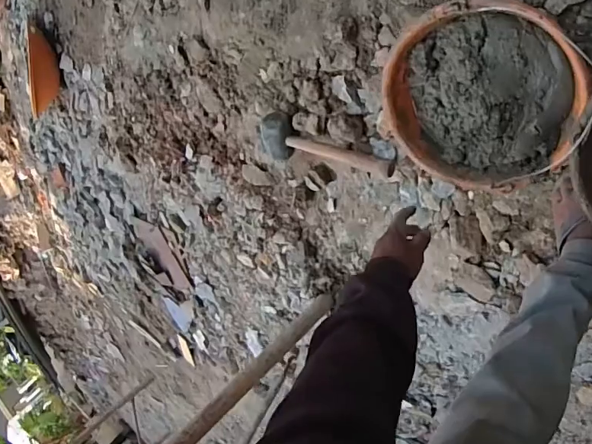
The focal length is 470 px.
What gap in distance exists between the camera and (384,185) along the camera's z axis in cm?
88.3

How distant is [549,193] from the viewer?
2.138ft

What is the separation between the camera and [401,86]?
591 mm

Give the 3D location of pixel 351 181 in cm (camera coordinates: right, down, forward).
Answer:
(10.9, -8.1, 92.4)

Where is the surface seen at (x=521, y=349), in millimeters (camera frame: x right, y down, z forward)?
(264, 159, 505)

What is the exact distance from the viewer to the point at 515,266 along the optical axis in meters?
0.74

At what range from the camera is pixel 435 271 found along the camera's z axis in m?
0.89

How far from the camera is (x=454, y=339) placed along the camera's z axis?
96.5 centimetres

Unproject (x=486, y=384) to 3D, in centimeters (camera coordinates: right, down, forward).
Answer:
(21.1, 19.3, 49.0)

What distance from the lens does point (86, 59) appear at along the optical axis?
150.0 centimetres

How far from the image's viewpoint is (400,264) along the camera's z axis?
1.677 feet

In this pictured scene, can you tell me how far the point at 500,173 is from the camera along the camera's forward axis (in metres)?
0.55
